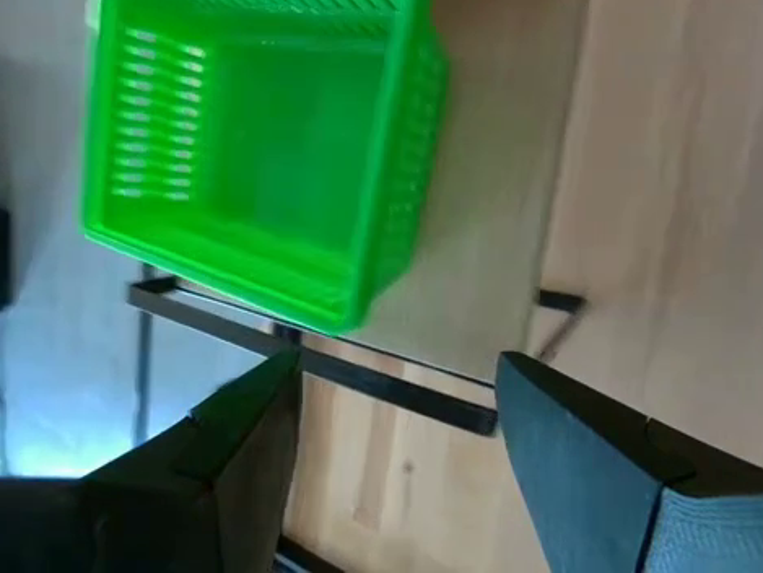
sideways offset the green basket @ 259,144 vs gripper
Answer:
Left: 0.059 metres
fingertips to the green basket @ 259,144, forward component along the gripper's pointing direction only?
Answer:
0.161 metres
